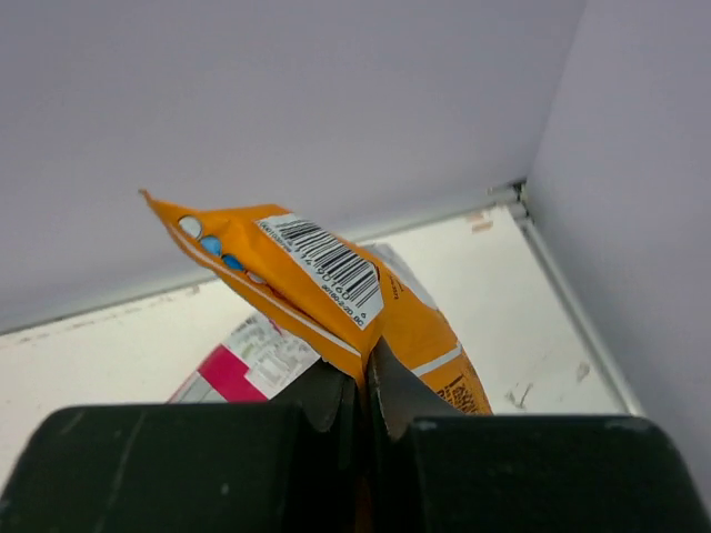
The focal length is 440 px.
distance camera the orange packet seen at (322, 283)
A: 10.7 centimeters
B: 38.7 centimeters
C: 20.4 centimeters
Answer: A
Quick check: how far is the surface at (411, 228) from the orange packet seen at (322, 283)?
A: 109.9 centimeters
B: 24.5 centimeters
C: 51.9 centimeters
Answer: C
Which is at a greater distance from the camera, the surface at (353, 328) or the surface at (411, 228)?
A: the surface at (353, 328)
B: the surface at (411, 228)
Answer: B
